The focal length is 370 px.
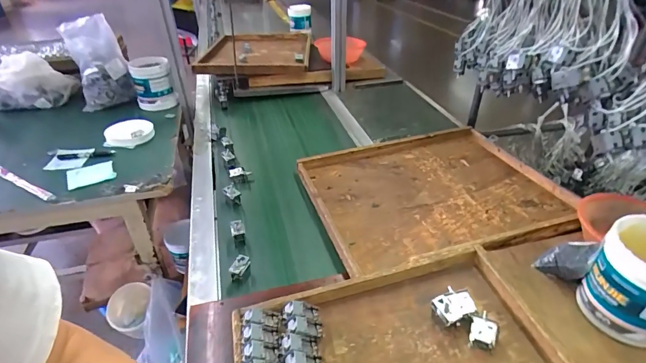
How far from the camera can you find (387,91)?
4.024 ft

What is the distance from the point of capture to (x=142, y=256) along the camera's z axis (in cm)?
89.2

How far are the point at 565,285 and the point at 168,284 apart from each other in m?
0.875

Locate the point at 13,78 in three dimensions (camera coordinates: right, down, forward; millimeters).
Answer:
(-854, -285, 1012)

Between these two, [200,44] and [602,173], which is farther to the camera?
[200,44]

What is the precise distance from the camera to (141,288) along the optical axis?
1.013 metres

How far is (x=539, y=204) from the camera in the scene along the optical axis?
73.8cm

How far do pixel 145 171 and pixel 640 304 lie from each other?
912mm

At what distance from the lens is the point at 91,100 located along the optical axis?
3.515 ft

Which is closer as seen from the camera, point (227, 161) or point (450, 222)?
point (450, 222)

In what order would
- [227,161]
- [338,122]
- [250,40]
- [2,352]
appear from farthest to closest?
[250,40] > [338,122] > [227,161] > [2,352]

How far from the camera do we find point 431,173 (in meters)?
0.852

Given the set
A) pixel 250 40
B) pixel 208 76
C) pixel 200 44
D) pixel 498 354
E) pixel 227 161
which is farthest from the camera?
pixel 200 44

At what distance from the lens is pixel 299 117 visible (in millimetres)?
1137

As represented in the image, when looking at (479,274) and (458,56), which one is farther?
(458,56)

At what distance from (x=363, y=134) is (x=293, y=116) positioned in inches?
8.94

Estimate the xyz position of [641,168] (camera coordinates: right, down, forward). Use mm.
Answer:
(897, -37, 1033)

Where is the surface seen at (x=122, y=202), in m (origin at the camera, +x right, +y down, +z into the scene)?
(-0.436, 0.046, 0.798)

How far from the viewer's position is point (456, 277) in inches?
22.42

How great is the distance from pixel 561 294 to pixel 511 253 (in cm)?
9.2

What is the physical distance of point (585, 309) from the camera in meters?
0.523

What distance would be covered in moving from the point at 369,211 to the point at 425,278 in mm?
218

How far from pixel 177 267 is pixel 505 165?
957 millimetres
